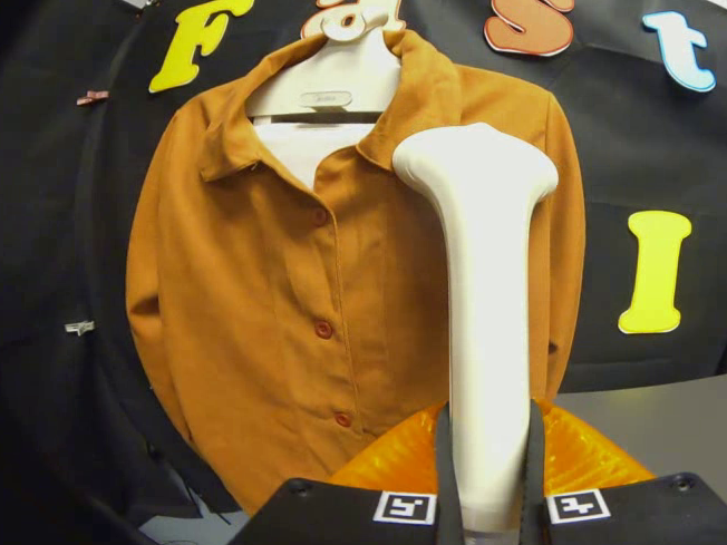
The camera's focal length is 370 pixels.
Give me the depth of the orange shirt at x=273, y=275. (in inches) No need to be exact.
Roughly 12 in

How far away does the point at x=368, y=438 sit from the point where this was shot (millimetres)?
Roughly 290 mm

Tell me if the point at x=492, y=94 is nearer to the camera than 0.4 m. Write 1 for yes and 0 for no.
1

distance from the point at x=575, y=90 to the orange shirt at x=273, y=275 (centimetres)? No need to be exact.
Roughly 68 cm

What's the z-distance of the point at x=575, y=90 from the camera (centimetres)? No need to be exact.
Roughly 55 cm

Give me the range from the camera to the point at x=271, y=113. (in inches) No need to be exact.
Roughly 12 in

